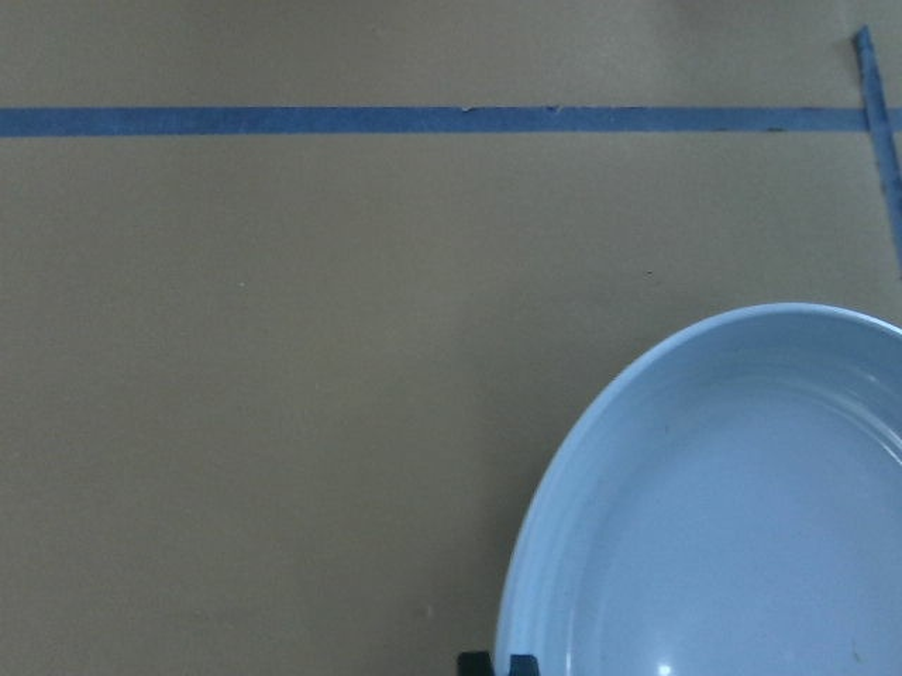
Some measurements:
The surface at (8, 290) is 0.0 centimetres above the tabletop.
